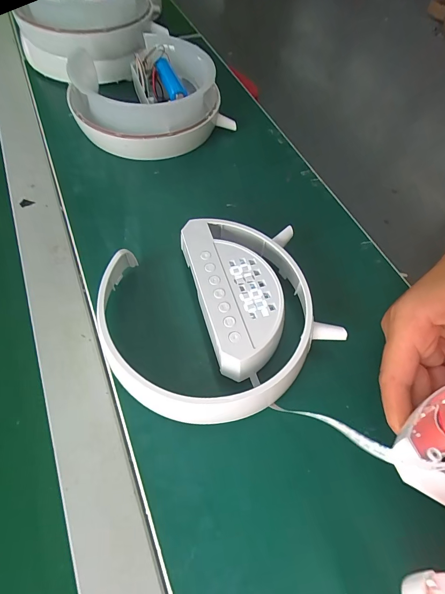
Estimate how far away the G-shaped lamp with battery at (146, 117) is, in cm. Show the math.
Edge pixels: (66, 96), (220, 96)
Actual size ≈ 16.9 cm
Size in the image = 220 - 66 = 154 px
Focal length ≈ 340 px
Depth = focal length * actual size / size in the image = 340 * 16.9 / 154 = 37.3 cm
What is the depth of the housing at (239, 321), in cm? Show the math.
Edge pixels: (98, 330), (346, 330)
Actual size ≈ 17.8 cm
Size in the image = 346 - 98 = 248 px
Depth = focal length * actual size / size in the image = 340 * 17.8 / 248 = 24.4 cm
